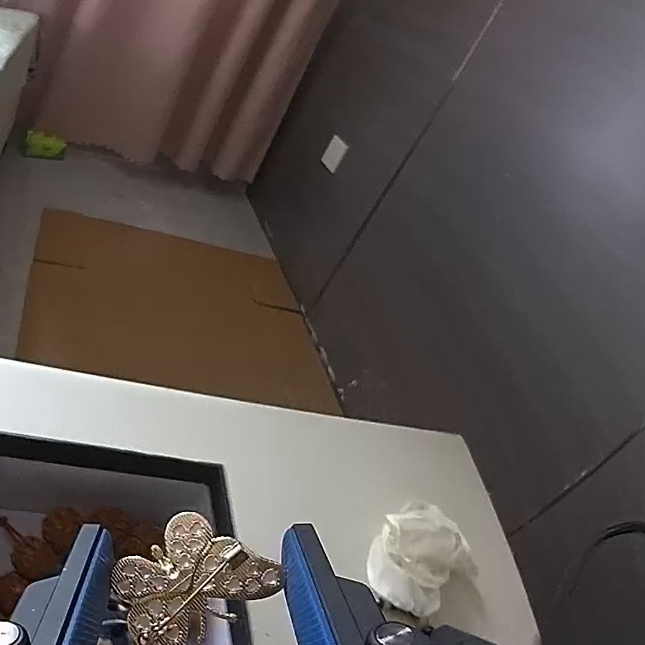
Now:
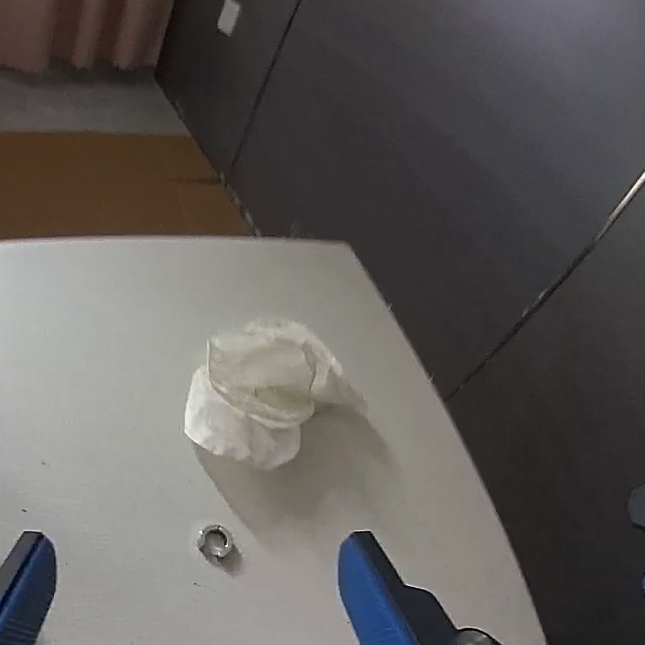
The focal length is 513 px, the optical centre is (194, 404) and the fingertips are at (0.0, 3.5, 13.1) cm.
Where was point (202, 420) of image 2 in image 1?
[383, 578]
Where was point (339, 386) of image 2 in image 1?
[462, 558]
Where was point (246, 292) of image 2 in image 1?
[383, 466]
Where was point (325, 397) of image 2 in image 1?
[452, 566]
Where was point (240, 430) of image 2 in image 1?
[406, 587]
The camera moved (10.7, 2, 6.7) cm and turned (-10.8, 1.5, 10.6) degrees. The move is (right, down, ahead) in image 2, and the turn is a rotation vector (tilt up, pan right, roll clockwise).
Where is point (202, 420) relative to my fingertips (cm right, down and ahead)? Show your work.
In image 1: (383, 578)
Lens distortion: too large to triangulate
Depth ≈ 21.2 cm
Right of the camera = (x - centre x) × depth / focal length = (202 - 194) × 21.2 / 513 = 0.3 cm
Down from the camera = (y - centre y) × depth / focal length = (420 - 404) × 21.2 / 513 = 0.7 cm
Offset = (right, down, depth) - fingertips = (0.3, 0.7, 21.2) - (0.0, 3.5, 13.1) = (0.3, -2.8, 8.1) cm
If I closed now, would that point be between the fingertips? no
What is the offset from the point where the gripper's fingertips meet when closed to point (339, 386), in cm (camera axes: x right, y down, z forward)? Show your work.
In image 1: (462, 558)
Lens distortion: too large to triangulate
Depth ≈ 22.9 cm
Right of the camera ≈ 6.7 cm
Down from the camera ≈ -0.8 cm
Offset = (right, down, depth) - fingertips = (6.7, -0.8, 22.9) - (0.0, 3.5, 13.1) = (6.7, -4.3, 9.8) cm
If I closed now, would that point be between the fingertips? no
